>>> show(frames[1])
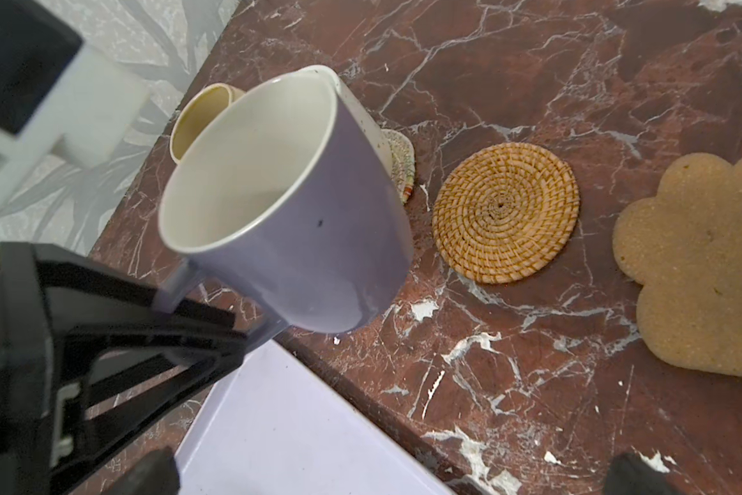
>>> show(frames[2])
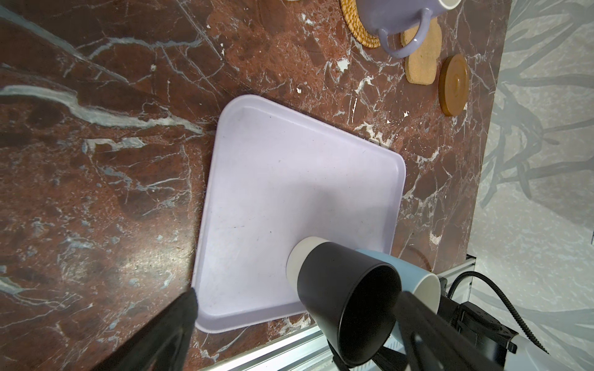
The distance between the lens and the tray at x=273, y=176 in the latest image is 232 millimetres.
